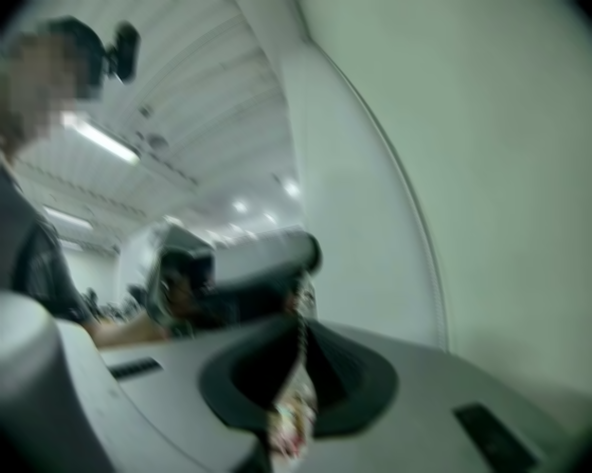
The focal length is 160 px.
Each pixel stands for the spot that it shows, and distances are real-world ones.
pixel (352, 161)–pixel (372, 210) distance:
126 millimeters
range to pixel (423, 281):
223 millimeters
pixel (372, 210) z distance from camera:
283 millimeters
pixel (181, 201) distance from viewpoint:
2196 millimeters
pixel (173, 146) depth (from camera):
1449 millimeters
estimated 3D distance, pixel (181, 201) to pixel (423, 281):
2890 millimeters
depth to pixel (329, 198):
319 millimeters
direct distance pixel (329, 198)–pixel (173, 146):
2105 millimeters
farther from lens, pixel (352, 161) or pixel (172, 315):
pixel (352, 161)
